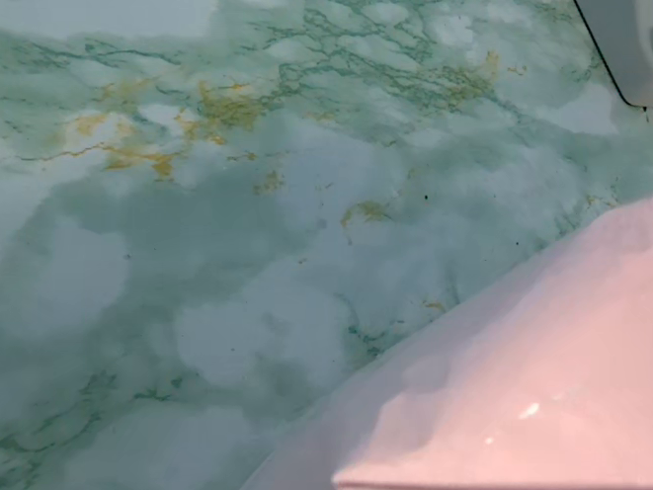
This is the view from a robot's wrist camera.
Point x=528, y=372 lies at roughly 92 mm from the camera.
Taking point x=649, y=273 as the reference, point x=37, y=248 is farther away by 101 mm.
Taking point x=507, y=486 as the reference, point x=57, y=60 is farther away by 155 mm.
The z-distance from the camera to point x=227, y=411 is 208 mm.
